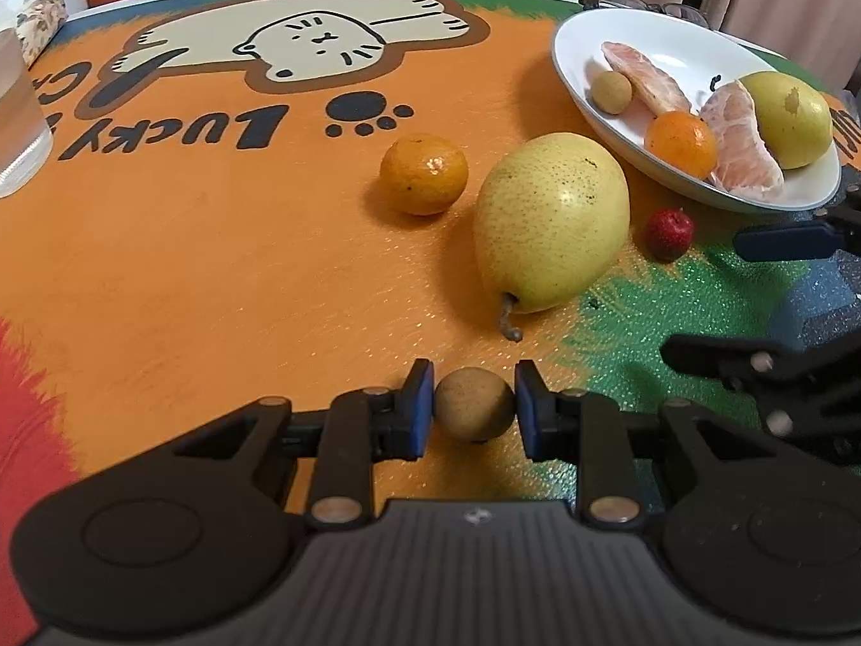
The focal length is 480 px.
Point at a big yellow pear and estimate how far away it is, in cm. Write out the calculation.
Pixel: (553, 206)
Edge pixels: (496, 165), (589, 285)
Size in pixels = √((589 - 496)² + (285 - 165)²) = 152 px
Real size ≈ 5.7 cm
Distance from the camera = focal length × real size / size in pixels = 480 × 5.7 / 152 = 18.0 cm
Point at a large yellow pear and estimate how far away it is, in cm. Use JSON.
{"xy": [793, 116], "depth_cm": 22.6}
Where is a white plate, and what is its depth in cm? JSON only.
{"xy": [688, 50], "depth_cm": 31.7}
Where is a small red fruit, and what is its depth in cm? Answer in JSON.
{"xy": [670, 229], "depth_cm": 21.2}
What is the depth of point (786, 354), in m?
0.12
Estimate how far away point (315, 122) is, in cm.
26.2
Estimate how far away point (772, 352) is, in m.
0.13
